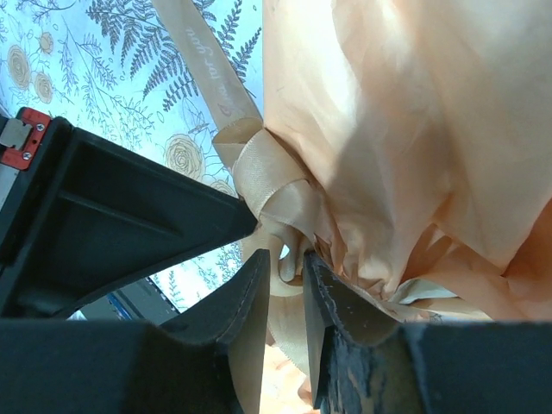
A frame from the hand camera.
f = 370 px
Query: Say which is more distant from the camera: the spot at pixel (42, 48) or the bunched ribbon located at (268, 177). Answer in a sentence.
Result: Seen from the camera, of the spot at pixel (42, 48) and the bunched ribbon located at (268, 177) the further one is the spot at pixel (42, 48).
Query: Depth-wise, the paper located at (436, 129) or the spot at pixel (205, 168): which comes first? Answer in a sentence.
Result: Looking at the paper located at (436, 129) and the spot at pixel (205, 168), what sits nearer the lens is the paper located at (436, 129).
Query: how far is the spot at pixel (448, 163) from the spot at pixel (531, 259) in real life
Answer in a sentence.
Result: As the crow flies, the spot at pixel (531, 259) to the spot at pixel (448, 163) is 4.3 centimetres.
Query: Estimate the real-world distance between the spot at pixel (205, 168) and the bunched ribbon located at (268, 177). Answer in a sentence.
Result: Taking depth into account, the spot at pixel (205, 168) and the bunched ribbon located at (268, 177) are 11.7 centimetres apart.
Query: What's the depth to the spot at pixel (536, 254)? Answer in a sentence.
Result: The depth of the spot at pixel (536, 254) is 12.3 centimetres.
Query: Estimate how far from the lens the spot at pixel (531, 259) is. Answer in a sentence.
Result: The spot at pixel (531, 259) lies at roughly 12.5 centimetres from the camera.
